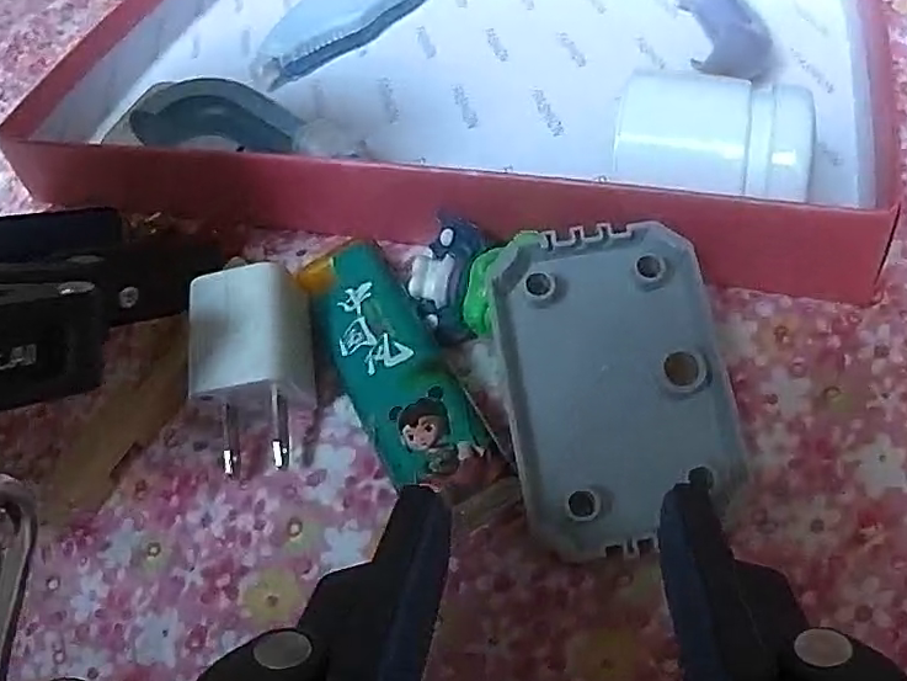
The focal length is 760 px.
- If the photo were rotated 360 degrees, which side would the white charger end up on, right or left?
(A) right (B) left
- B
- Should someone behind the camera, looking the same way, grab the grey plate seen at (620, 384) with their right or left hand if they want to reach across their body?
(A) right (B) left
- B
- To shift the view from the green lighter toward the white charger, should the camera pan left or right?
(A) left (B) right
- A
